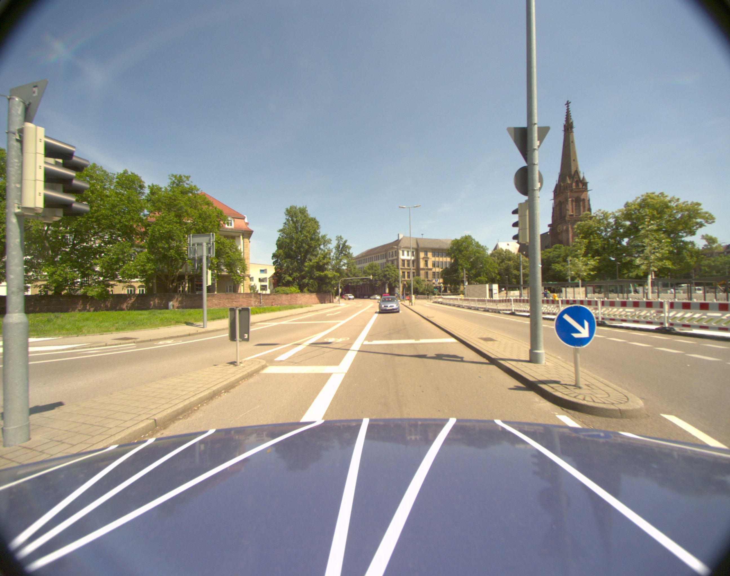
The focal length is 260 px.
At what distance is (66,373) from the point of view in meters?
6.33

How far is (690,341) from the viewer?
8150mm

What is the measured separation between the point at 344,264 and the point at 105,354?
4855 cm

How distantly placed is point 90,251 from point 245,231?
2262 centimetres

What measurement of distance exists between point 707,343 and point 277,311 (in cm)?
2778

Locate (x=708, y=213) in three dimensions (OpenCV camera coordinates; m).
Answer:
(58.50, -13.24, 43.81)

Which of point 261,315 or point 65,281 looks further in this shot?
point 65,281

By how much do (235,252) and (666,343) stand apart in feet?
152

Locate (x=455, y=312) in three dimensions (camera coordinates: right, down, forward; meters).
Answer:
(7.31, 1.72, 20.97)

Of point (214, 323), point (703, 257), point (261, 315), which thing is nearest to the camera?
point (214, 323)

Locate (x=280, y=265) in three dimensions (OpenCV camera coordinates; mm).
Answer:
(-26685, -7868, 79509)

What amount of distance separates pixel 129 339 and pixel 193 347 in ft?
13.3

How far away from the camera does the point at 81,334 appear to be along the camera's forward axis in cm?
1164

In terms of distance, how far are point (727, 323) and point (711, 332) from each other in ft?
31.8

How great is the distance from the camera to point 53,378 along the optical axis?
5951mm

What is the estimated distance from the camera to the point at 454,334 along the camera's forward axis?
9008mm

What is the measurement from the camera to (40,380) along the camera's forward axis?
19.0ft

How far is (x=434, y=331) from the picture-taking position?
1067 centimetres

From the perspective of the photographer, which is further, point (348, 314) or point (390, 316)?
point (348, 314)

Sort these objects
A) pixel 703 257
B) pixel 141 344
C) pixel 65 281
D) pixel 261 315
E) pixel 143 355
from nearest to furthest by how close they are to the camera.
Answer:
pixel 143 355
pixel 141 344
pixel 261 315
pixel 65 281
pixel 703 257

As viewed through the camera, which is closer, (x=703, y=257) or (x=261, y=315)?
(x=261, y=315)

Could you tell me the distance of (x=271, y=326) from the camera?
16078 millimetres

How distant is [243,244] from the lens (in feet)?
173
